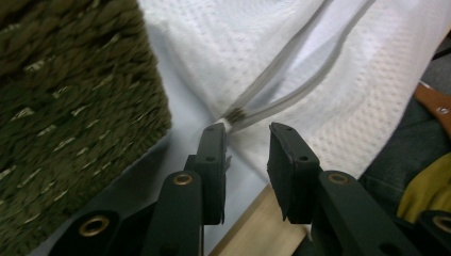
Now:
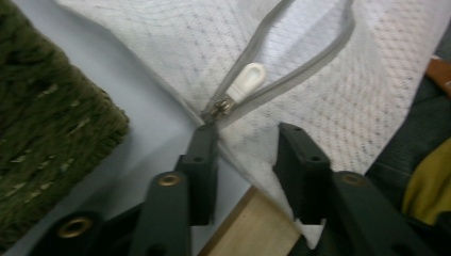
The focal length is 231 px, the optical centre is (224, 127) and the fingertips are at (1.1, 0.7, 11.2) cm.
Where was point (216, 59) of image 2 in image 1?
[242, 73]
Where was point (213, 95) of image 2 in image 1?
[233, 102]
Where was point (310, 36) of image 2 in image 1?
[314, 58]
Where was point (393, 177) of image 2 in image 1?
[388, 192]
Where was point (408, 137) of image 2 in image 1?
[402, 156]
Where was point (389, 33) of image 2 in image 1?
[383, 58]
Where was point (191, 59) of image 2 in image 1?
[223, 71]
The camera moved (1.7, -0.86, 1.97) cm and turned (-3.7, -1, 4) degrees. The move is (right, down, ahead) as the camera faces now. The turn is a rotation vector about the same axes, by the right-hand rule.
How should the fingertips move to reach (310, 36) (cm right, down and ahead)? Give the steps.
Match in image 1: (314, 58)
Lens distortion: small, but the parallax is too slight for a reliable depth
Depth by eye ≈ 14.6 cm
Right of the camera = (x - centre x) * depth / focal length = (310 - 224) * 14.6 / 231 = 5.4 cm
Down from the camera = (y - centre y) * depth / focal length = (36 - 127) * 14.6 / 231 = -5.8 cm
Offset = (right, down, depth) - fingertips = (5.4, -5.8, 14.6) - (1.1, 0.7, 11.2) = (4.3, -6.5, 3.4) cm
Is that point where the fingertips would close? no
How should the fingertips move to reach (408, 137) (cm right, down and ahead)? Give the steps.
Match in image 1: (402, 156)
Lens distortion: small
Without the rotation = (402, 156) rotated by (3.7, 1, -4) degrees = (409, 129)
Parallax in y = 129 - 137 = -8 px, too small to triangulate
Depth by eye ≈ 22.3 cm
Right of the camera ≈ 18.0 cm
Down from the camera ≈ 0.9 cm
Offset = (right, down, depth) - fingertips = (18.0, 0.9, 22.3) - (1.1, 0.7, 11.2) = (16.9, 0.2, 11.1) cm
Is that point where the fingertips would close? no
